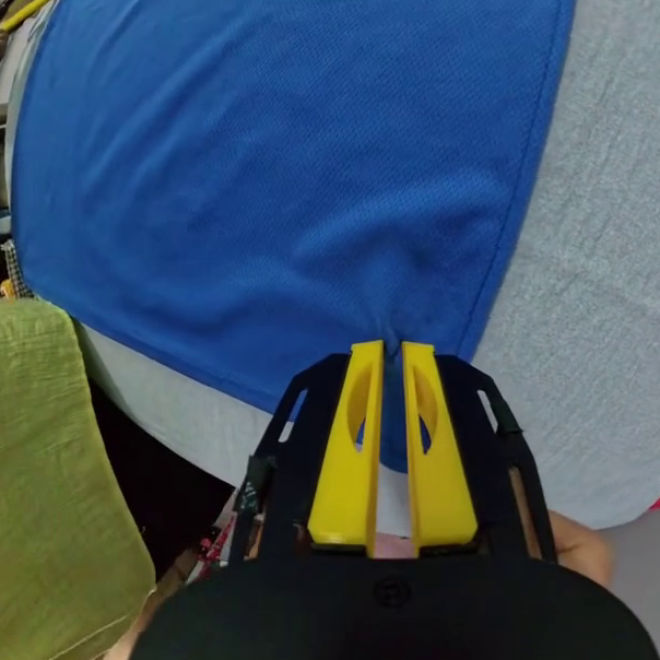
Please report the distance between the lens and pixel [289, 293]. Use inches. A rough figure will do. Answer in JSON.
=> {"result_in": 7}
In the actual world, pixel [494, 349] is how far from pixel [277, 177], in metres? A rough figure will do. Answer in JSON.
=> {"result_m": 0.16}
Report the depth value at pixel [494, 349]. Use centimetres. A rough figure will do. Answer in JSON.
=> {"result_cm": 16}
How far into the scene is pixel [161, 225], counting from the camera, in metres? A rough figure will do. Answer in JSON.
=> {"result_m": 0.21}
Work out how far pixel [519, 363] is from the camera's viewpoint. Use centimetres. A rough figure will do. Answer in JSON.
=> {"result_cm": 16}
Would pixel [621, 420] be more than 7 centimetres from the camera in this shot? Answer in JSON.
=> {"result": true}
